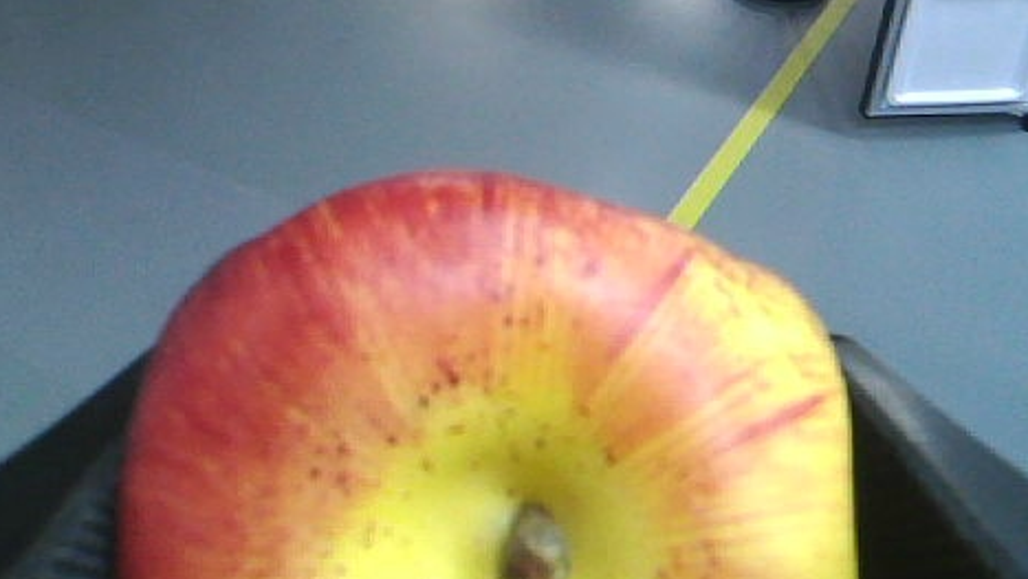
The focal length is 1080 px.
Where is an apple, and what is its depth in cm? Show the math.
Location: (483, 437)
Opposite edges: (128, 435), (848, 435)
Span in pixels = 848 - 128 = 720 px
Actual span: about 5.9 cm
Distance from the camera = focal length * actual span / span in pixels = 1080 * 5.9 / 720 = 8.8 cm
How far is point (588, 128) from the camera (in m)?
2.279
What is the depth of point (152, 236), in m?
1.986
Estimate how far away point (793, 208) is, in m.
2.070
